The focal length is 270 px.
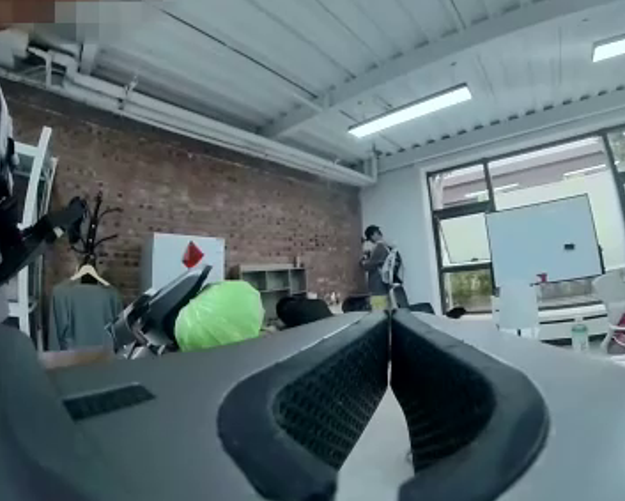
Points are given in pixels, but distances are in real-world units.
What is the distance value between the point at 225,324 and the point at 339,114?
9.377 feet

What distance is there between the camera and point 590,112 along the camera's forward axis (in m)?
1.72

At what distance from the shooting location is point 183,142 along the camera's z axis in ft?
8.18

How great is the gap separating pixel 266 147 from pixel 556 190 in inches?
142.78

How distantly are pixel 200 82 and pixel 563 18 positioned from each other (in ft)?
9.78

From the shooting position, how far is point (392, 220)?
13.226 ft

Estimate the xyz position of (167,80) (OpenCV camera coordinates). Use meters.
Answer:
(-1.441, -1.451, 2.137)

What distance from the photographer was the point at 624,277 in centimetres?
188.9

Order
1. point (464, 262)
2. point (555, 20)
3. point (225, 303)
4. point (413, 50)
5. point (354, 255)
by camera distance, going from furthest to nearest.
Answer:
point (354, 255)
point (464, 262)
point (413, 50)
point (555, 20)
point (225, 303)

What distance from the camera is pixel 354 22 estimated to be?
1382mm

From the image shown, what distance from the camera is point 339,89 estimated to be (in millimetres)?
2140

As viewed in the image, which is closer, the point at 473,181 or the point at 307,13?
the point at 307,13

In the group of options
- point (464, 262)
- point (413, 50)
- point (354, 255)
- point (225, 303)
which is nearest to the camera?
point (225, 303)

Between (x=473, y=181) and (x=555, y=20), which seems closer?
(x=555, y=20)

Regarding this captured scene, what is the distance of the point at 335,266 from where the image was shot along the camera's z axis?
12.743ft

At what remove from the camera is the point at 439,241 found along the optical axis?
3731 millimetres

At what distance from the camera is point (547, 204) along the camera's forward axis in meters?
2.11

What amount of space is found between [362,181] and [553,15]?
127.85 inches

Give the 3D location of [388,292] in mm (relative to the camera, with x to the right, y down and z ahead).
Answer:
(898, 539, 3225)

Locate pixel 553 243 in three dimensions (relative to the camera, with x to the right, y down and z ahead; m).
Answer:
(2.462, 0.066, 2.108)

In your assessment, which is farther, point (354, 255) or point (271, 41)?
point (354, 255)

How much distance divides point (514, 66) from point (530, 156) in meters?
1.67

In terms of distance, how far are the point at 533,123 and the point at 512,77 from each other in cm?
101.4
